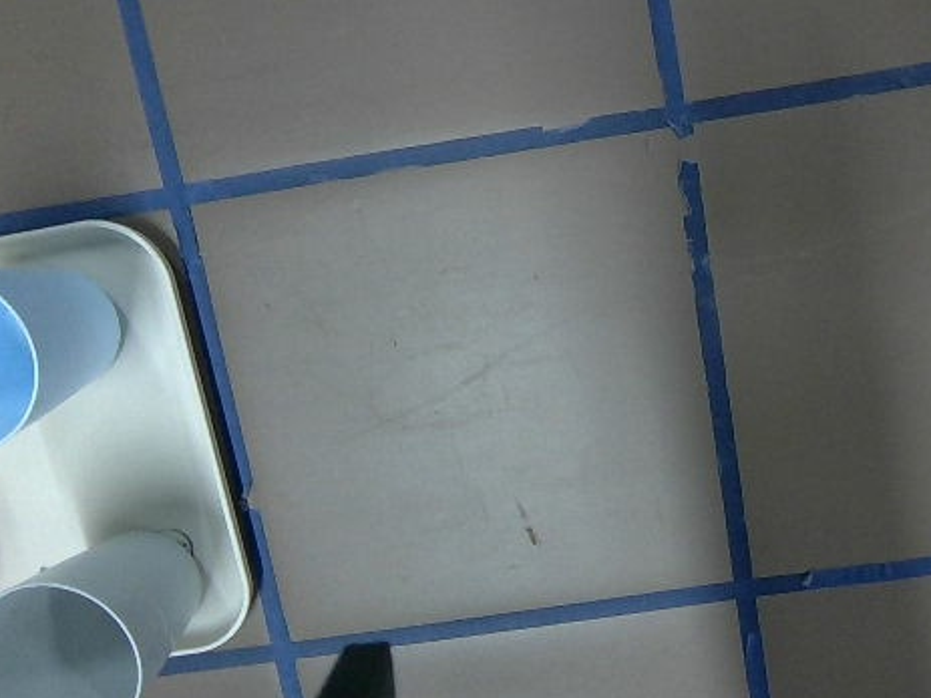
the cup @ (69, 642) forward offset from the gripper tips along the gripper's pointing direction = 269 mm
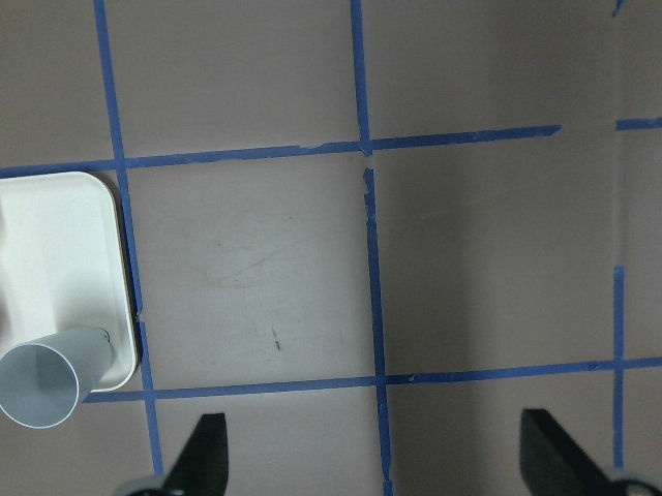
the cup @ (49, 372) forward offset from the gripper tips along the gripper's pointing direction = 291 mm
